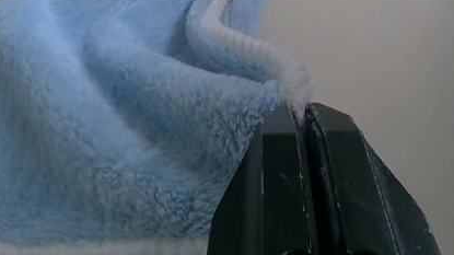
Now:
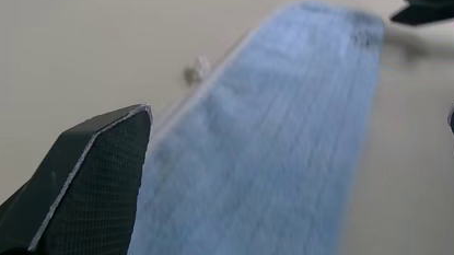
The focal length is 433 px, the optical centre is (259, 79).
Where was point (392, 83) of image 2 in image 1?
out of view
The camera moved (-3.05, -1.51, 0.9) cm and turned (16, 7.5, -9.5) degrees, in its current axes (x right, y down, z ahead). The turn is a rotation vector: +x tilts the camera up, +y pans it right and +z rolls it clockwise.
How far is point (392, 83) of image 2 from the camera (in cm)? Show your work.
In image 1: out of view, so can't triangulate
Depth by eye ≈ 37.4 cm
